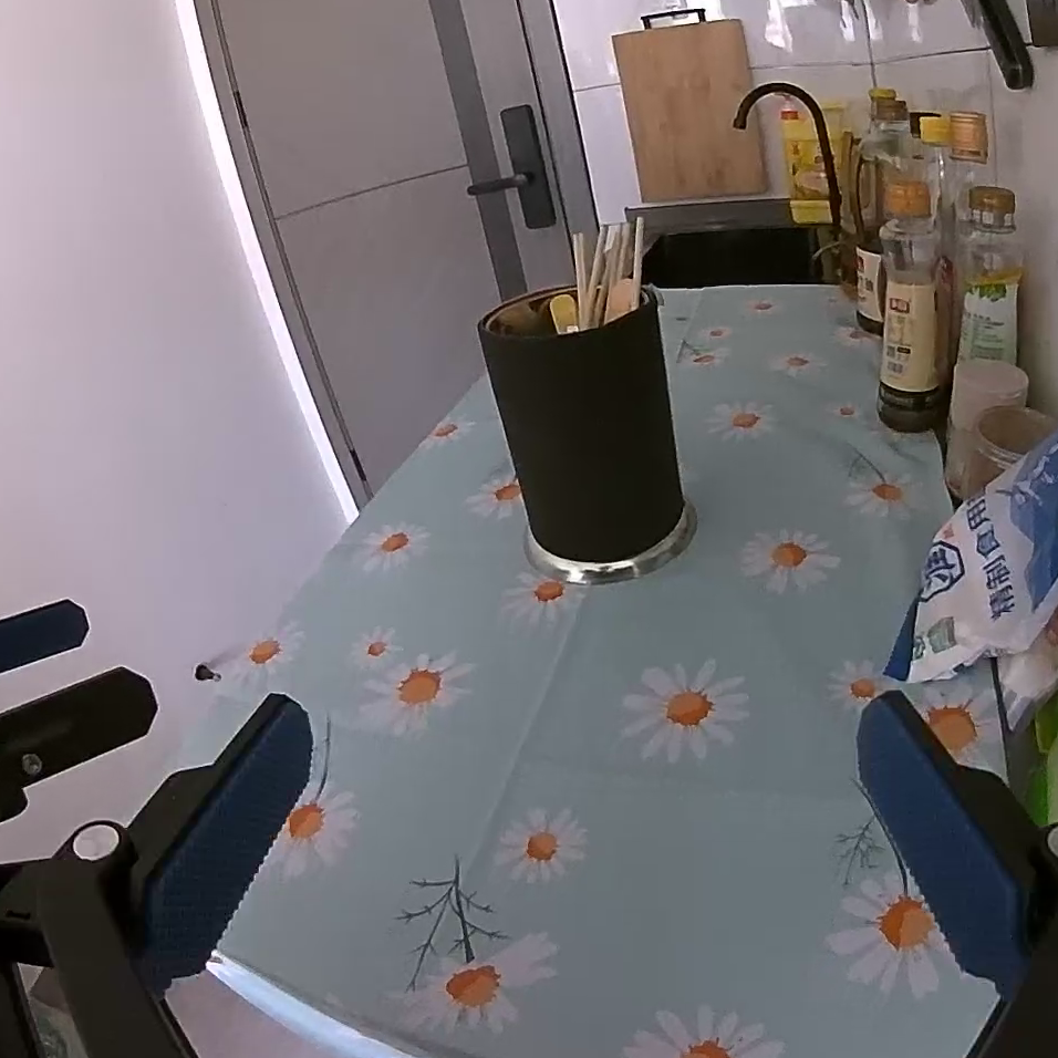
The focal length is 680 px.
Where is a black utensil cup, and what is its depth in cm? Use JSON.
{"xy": [584, 406], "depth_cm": 37.3}
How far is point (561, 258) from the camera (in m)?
1.442
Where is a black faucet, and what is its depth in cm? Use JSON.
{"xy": [775, 86], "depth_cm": 93.1}
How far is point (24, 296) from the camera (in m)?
1.019
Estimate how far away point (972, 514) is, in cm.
32.5
